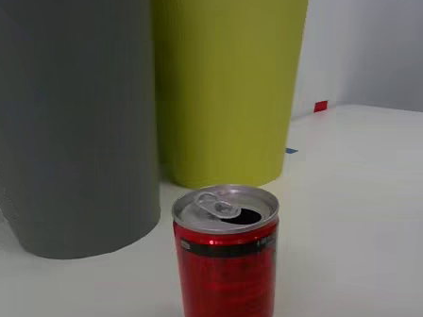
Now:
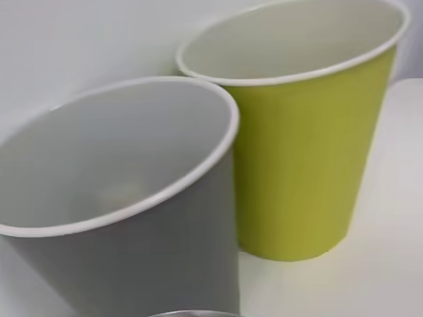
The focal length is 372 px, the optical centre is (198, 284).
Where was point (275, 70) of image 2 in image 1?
hidden
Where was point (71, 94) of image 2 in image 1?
out of view
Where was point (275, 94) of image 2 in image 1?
out of view
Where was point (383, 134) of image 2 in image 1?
[325, 128]
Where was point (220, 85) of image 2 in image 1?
out of view
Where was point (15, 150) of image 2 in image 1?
out of view
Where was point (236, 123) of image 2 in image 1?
out of view
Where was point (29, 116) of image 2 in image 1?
out of view
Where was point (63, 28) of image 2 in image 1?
out of view
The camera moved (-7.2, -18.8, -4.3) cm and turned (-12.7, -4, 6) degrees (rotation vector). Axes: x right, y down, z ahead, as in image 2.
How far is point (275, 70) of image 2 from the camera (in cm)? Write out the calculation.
In image 1: hidden, so can't triangulate
Depth by eye ≈ 43.9 cm
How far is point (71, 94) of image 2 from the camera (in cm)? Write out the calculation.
In image 1: out of view, so can't triangulate
Depth by eye ≈ 34.2 cm
